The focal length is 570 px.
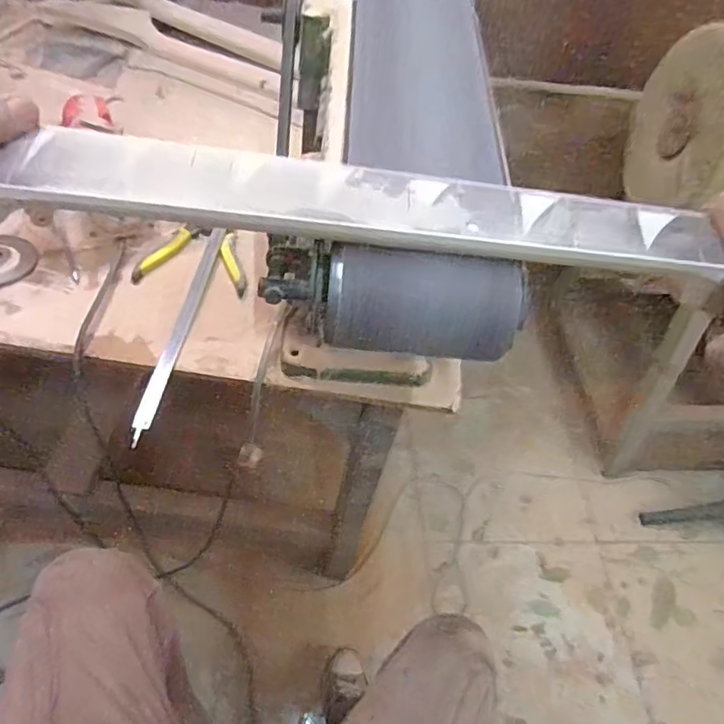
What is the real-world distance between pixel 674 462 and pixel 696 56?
33.13 inches

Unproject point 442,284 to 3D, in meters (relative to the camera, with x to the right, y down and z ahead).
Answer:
(0.041, -0.039, 0.323)

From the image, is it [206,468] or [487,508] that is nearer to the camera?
[206,468]

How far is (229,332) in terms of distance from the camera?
62.6 cm

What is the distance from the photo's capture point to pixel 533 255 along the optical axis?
32.6cm

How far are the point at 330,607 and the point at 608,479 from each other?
2.618ft

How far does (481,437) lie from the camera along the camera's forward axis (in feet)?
4.585

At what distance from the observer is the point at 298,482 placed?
1232 millimetres

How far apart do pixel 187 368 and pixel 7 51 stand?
0.721 meters

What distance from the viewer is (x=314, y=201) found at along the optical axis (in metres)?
0.323

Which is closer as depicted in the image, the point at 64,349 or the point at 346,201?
the point at 346,201

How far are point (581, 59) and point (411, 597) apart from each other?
1160 mm

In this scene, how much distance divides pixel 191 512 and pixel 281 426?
0.266 meters

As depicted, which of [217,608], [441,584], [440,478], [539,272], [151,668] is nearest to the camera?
[151,668]

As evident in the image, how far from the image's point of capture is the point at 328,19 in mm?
520

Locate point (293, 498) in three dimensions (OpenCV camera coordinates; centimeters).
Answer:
(-15.6, 30.7, 121.8)

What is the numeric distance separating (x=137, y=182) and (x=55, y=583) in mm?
475

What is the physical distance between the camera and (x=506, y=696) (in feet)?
3.532

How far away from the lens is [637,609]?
122.9cm

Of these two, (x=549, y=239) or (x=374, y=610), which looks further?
(x=374, y=610)

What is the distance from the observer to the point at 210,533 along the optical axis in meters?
1.120

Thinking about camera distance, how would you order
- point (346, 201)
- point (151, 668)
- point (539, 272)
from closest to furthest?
point (346, 201) → point (151, 668) → point (539, 272)

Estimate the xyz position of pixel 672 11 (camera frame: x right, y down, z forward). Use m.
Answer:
(0.552, -0.622, 1.185)
